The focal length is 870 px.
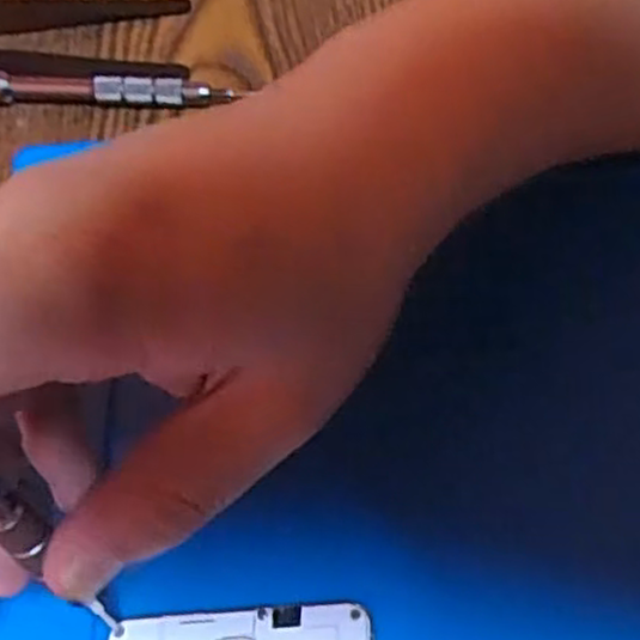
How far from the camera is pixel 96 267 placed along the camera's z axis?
15.6 cm

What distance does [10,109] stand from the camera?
1.131ft

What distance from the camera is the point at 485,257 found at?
27.2 cm

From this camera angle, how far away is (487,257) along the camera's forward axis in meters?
0.27

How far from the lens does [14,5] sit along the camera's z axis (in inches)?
14.51

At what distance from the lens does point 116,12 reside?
366 mm

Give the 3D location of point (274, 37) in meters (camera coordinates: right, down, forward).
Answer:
(-0.017, -0.111, 0.354)

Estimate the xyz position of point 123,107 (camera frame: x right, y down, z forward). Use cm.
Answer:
(-7.3, -8.0, 34.0)

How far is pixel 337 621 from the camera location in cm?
22.1

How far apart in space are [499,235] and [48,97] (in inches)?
7.16

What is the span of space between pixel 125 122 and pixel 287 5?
83mm

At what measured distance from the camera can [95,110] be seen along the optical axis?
34.1 centimetres

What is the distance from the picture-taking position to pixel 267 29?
0.36m

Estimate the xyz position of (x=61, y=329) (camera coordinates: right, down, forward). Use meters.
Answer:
(-0.044, 0.002, 0.152)
